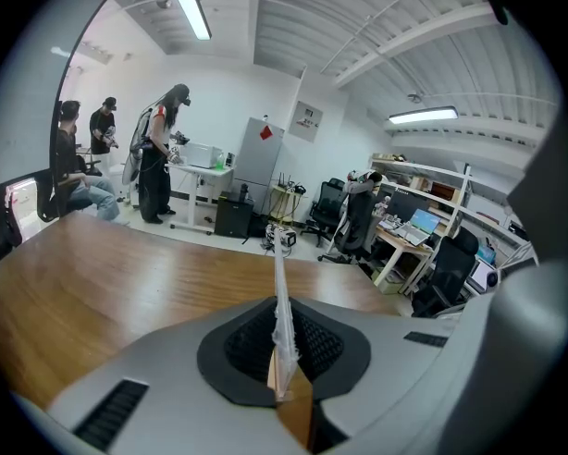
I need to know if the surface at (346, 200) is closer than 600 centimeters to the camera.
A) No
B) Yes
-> B) Yes
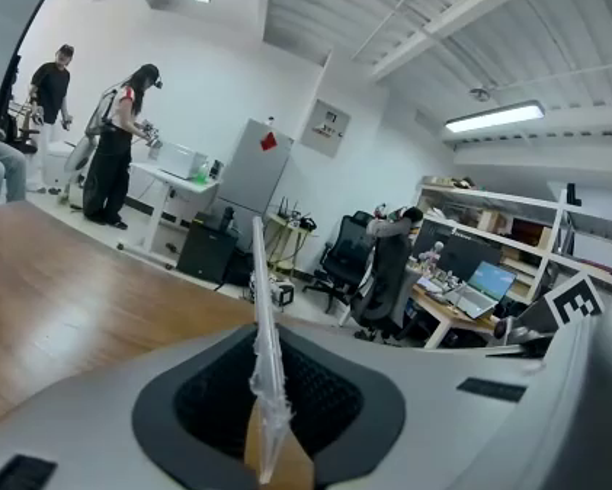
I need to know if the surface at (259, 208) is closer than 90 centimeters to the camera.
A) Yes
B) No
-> B) No
